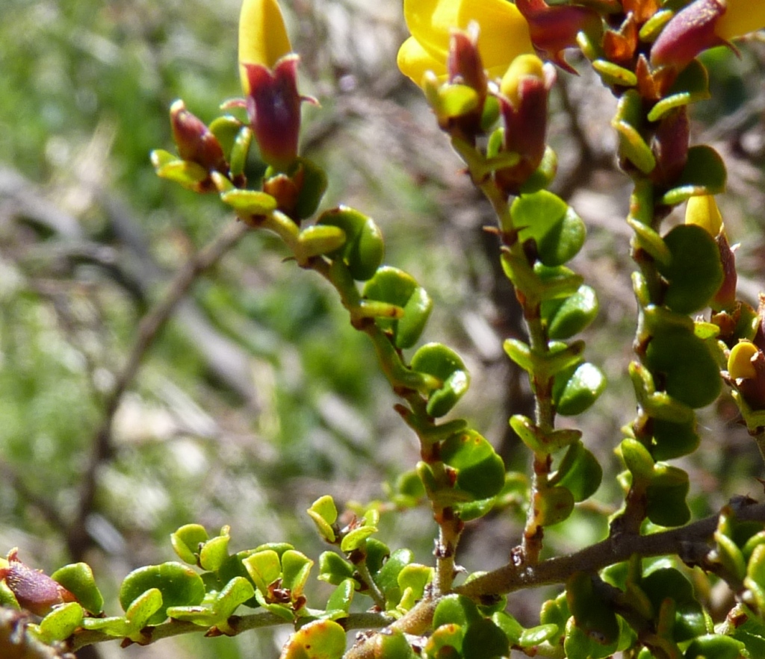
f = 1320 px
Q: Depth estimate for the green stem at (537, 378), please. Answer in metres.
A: 0.072 m
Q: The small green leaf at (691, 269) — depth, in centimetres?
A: 6.9 cm
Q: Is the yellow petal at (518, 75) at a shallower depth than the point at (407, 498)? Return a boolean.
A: true
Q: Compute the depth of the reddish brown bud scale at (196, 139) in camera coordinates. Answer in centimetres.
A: 6.9 cm
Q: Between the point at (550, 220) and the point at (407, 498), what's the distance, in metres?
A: 0.040 m
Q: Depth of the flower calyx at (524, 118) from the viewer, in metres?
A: 0.065 m
